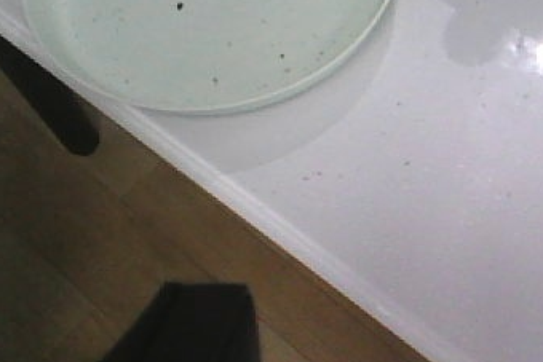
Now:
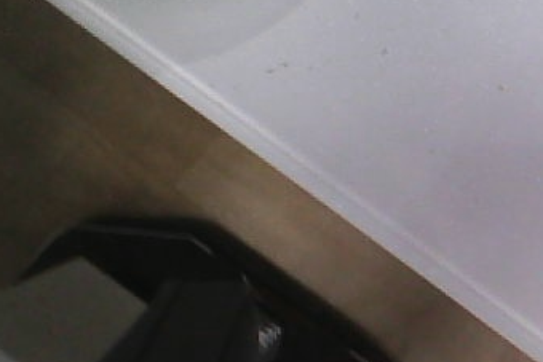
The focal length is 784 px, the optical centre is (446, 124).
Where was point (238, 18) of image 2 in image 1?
[279, 134]
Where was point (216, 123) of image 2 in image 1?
[253, 224]
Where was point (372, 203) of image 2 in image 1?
[391, 295]
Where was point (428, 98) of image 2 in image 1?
[444, 203]
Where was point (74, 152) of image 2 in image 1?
[75, 330]
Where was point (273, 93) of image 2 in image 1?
[306, 197]
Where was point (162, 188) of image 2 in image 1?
out of view
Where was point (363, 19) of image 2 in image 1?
[387, 136]
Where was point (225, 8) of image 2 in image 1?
[268, 126]
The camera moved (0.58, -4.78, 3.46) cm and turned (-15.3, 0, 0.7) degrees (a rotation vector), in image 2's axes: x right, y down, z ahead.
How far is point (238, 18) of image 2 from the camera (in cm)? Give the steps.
Match in image 1: (279, 134)
Lens distortion: small
With the camera's turn undone = (279, 134) rotated by (15.3, 0, -0.7) degrees = (272, -78)
Parallax in y = -78 - 18 = -96 px
Pixels from centre = -78 - 124 = -202 px
Depth = (focal length * move down - pixels from centre * move ahead) / parallax = (784 * (-4.78) - (-202) * 3.46) / (-96) = (-3747.52 - (-698.92)) / (-96) = -3048.6 / (-96) = 31.8 cm
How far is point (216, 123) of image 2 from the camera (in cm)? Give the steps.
Match in image 1: (253, 224)
Lens distortion: small
With the camera's turn undone = (253, 224) rotated by (15.3, 0, -0.7) degrees = (253, 16)
Parallax in y = 16 - 123 = -107 px
Pixels from centre = 16 - 124 = -108 px
Depth = (focal length * move down - pixels from centre * move ahead) / parallax = (784 * (-4.78) - (-108) * 3.46) / (-107) = (-3747.52 - (-373.68)) / (-107) = -3373.84 / (-107) = 31.5 cm
